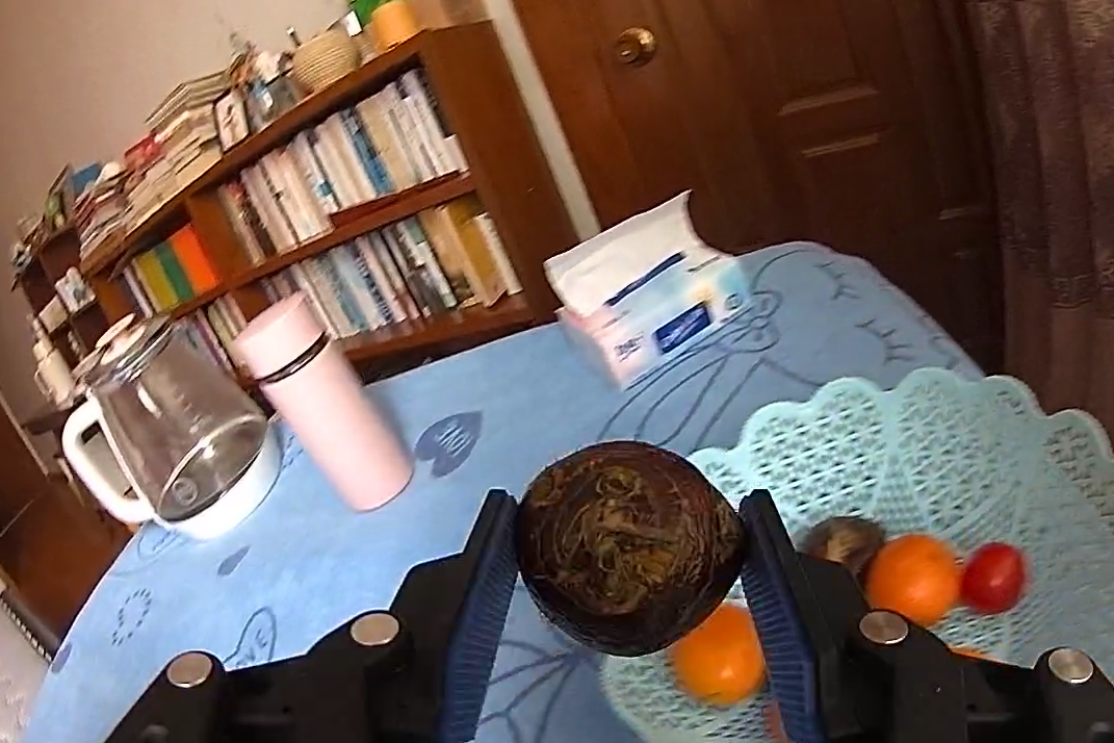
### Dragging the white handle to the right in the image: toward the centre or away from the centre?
Toward the centre

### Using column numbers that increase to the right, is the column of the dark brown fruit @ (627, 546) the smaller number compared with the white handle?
No

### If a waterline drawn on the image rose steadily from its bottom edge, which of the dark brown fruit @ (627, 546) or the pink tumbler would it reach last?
The pink tumbler

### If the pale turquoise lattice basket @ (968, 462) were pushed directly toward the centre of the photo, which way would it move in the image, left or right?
Left

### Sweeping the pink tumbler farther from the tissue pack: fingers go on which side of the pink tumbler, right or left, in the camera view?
Right

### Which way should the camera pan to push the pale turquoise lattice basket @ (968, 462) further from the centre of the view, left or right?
Left

